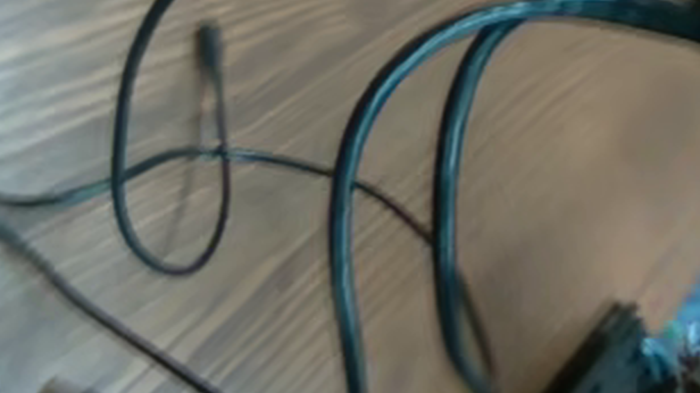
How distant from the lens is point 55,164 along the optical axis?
0.35 m

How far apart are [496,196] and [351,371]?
0.17 m

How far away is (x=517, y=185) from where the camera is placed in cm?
55.5

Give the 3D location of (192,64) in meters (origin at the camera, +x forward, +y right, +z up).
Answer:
(0.397, -0.086, 0.072)

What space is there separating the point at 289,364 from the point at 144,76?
0.18 meters

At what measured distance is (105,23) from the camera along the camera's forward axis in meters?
0.37

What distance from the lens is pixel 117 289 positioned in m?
0.37

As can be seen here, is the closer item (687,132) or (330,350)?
(330,350)

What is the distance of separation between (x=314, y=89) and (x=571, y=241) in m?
0.26

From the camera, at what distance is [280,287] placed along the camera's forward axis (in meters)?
0.43

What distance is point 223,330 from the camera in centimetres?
40.3

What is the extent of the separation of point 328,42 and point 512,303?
235 millimetres

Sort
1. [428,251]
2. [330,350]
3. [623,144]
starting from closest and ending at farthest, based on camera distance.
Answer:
[330,350]
[428,251]
[623,144]

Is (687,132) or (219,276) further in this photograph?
(687,132)

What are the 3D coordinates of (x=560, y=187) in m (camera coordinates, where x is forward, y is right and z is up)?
(0.588, 0.166, 0.008)

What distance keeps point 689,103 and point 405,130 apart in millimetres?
381

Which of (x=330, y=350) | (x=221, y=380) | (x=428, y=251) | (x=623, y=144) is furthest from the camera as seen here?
(x=623, y=144)

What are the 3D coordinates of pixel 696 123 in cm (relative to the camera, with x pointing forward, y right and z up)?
(72.9, 34.4, 7.3)

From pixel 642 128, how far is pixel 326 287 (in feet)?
1.23

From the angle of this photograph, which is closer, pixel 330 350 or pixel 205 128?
pixel 205 128

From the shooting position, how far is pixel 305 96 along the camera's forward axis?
0.44 metres

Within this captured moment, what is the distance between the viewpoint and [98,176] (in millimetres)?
364

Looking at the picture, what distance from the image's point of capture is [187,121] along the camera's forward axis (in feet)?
1.29
